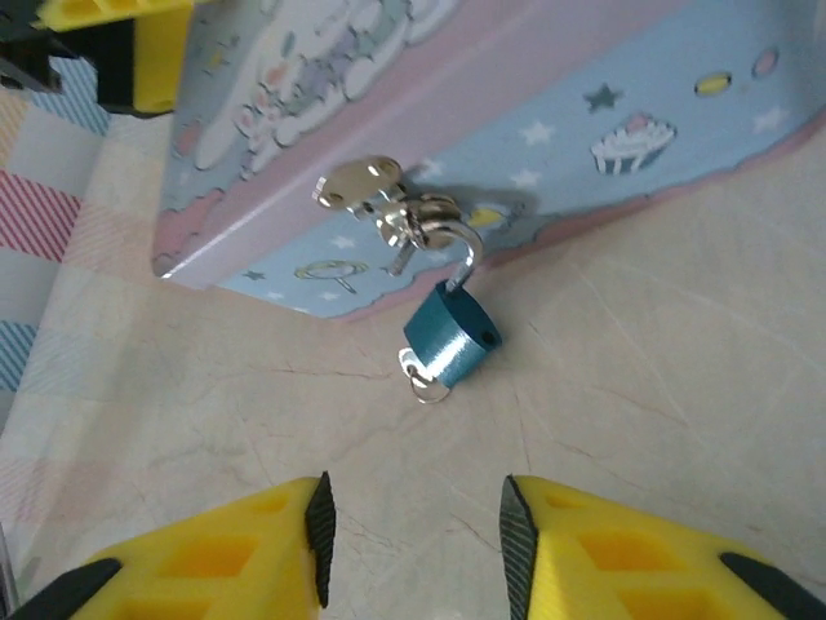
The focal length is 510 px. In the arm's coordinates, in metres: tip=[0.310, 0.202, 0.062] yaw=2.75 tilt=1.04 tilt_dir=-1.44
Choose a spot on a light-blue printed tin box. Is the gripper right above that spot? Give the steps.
Light-blue printed tin box: pixel (555, 105)
Spot straight below the gripper: (551, 505)
Gap right in the image ≈ 0.037 m
Gap up in the image ≈ 0.070 m
Image right, in the arm's axes = (cos(yaw), sin(yaw)) = (cos(2.75), sin(2.75)) = (-0.924, 0.382)
Image up, in the arm's axes = (-sin(yaw), cos(yaw)) = (-0.382, -0.924)
Move = gap right × image right + gap up × image up = 0.037 × (-0.924, 0.382) + 0.070 × (-0.382, -0.924) = (-0.061, -0.051) m
Target = tip + move = (0.310, 0.202) + (-0.061, -0.051) = (0.249, 0.151) m
Distance to move = √((-0.061)² + (-0.051)²) = 0.080 m
Lined up (within 0.02 m)? 0.080 ≥ 0.02, so no
